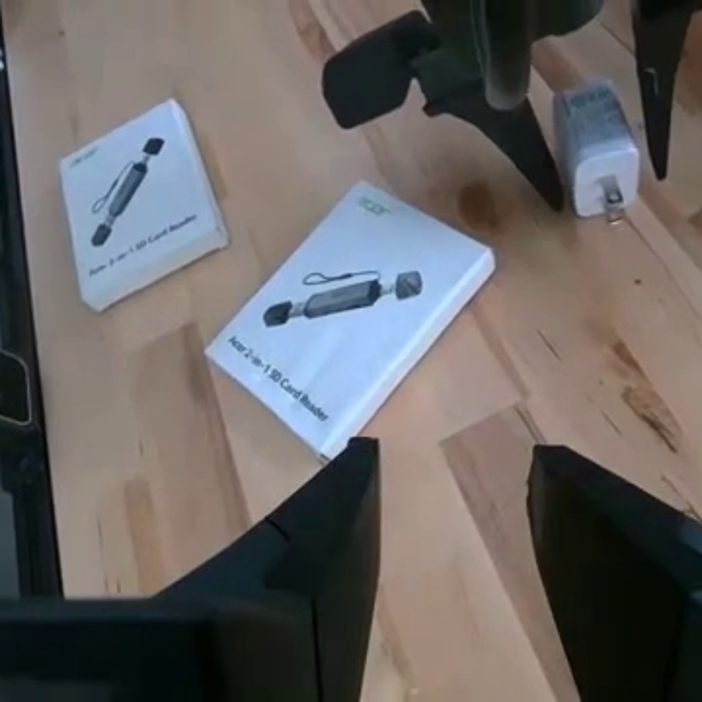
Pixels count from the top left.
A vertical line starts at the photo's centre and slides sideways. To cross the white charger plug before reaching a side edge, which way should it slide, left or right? right
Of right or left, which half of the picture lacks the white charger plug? left
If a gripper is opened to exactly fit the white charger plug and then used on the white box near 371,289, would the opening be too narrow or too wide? too narrow
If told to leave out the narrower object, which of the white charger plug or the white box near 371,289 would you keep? the white box
